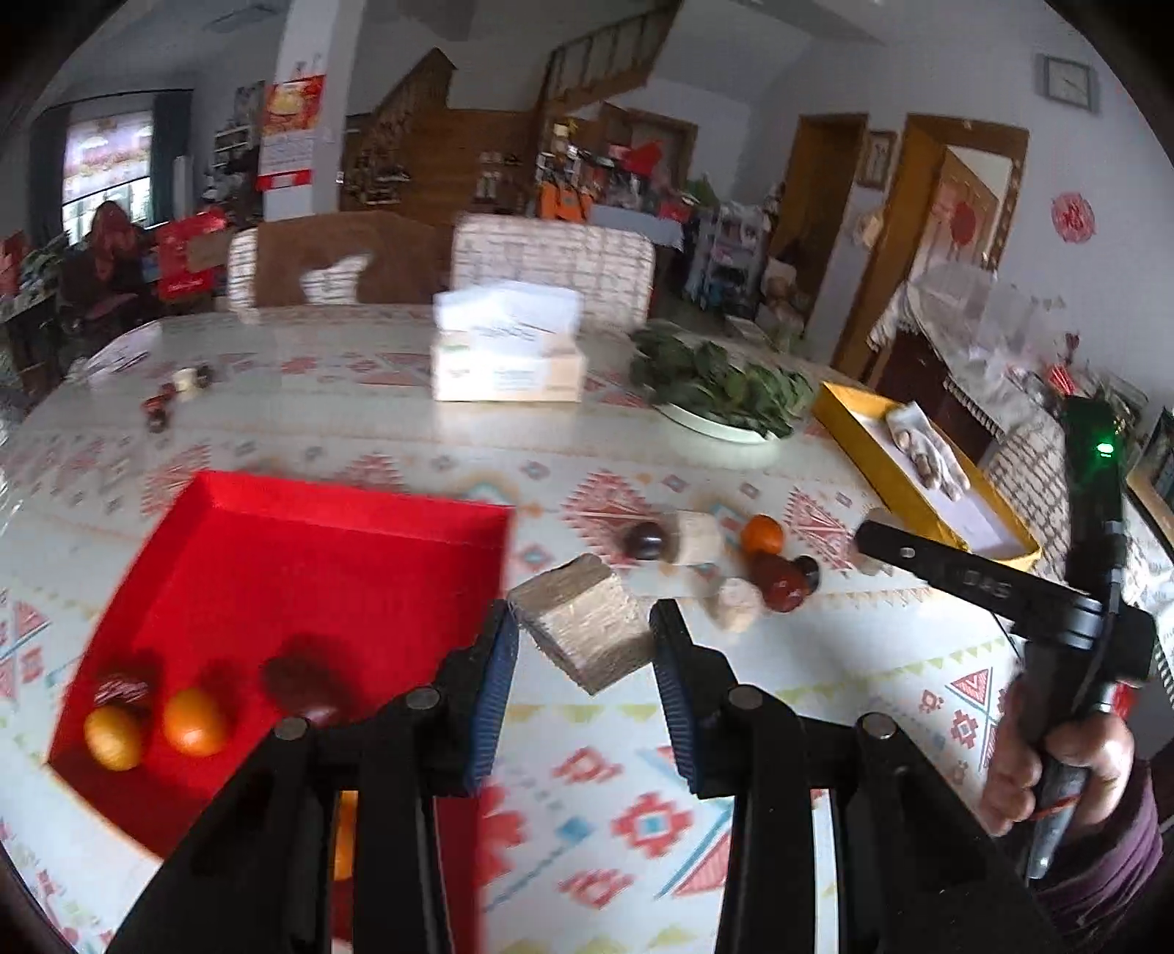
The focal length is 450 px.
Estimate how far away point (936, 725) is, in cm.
20.8
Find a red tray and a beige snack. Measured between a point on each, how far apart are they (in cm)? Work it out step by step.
Red tray: at (373, 584), depth ~ 23.6 cm
Beige snack: at (695, 534), depth ~ 27.6 cm
Gap across the image ~ 19.2 cm
Depth gap = 27.6 - 23.6 = 4.0 cm
Straight-line distance = sqrt(gap across the image**2 + depth gap**2) = sqrt(19.2**2 + 4.0**2) = 19.6 cm
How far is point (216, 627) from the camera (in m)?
0.18
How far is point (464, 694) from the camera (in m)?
0.08
